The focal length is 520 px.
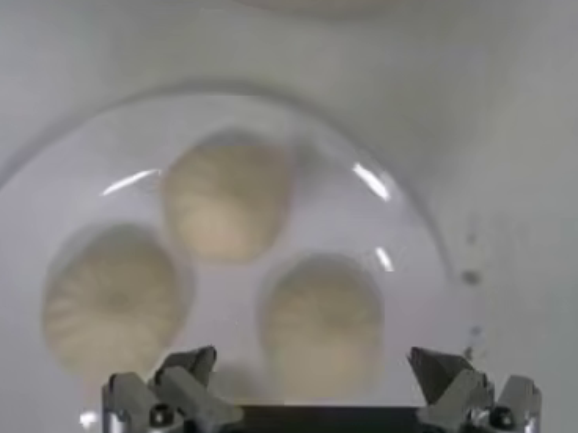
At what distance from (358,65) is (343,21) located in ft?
0.105

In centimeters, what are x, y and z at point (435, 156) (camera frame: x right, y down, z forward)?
(10.1, -4.1, 35.5)

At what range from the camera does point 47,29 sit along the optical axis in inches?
12.60

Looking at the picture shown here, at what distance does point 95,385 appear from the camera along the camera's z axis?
297 mm

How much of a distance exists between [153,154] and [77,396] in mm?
149

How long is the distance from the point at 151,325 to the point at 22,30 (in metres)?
0.197

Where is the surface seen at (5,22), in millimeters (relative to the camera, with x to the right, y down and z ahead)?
(-173, -118, 316)

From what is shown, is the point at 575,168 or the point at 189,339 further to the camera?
the point at 575,168

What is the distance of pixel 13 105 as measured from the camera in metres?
0.311

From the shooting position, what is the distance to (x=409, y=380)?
0.333 meters

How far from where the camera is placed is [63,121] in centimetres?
31.2

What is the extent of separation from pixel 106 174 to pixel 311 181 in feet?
0.414

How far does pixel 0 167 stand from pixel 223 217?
0.443 feet

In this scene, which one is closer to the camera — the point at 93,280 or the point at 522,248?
the point at 93,280

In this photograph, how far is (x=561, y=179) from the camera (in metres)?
0.372

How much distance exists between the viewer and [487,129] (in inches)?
14.39

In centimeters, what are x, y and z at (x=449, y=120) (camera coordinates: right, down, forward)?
(11.2, -6.7, 36.1)

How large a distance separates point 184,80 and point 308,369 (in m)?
0.198

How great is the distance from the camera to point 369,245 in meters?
0.336

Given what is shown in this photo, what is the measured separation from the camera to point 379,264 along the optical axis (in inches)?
13.25

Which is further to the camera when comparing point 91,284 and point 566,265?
point 566,265
